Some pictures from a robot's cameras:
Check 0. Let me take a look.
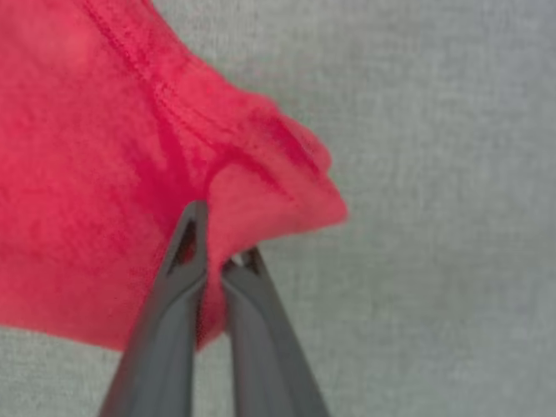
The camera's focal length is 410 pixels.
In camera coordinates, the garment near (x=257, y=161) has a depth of 0.139 meters.
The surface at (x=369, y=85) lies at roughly 0.151 meters from the camera.
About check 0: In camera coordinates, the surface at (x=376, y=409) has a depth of 0.178 meters.
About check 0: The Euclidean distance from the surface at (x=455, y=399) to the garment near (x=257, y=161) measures 0.132 meters.
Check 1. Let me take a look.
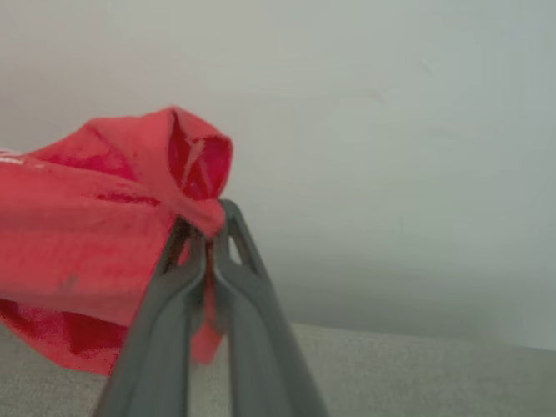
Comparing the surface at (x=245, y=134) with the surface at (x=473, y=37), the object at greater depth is the surface at (x=245, y=134).
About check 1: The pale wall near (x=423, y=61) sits 0.282 meters from the camera.
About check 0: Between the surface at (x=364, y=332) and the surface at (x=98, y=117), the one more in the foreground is the surface at (x=98, y=117).
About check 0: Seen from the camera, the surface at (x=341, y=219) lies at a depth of 0.158 meters.
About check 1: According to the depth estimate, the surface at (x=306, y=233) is 0.393 meters from the camera.
